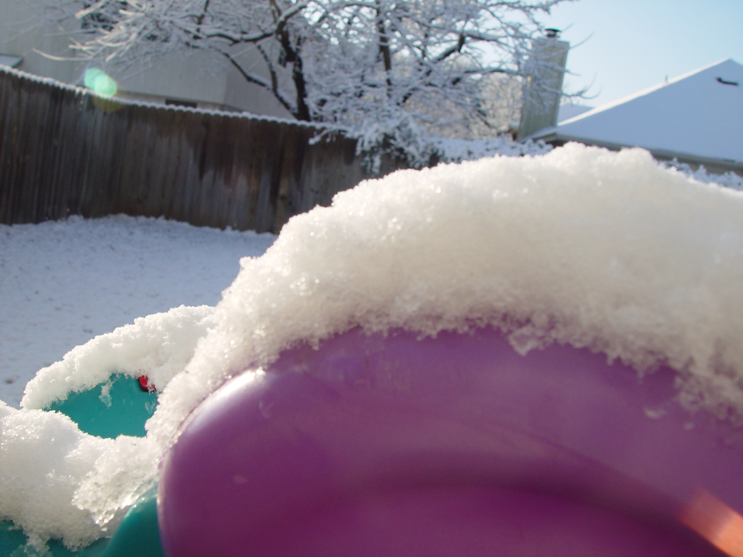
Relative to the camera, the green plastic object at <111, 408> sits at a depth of 86 centimeters.
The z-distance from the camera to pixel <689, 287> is 51 centimeters.
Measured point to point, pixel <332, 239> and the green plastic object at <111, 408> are 42 centimeters apart.
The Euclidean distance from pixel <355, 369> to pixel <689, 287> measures 23 centimeters.
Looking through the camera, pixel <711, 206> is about 55 centimeters away.
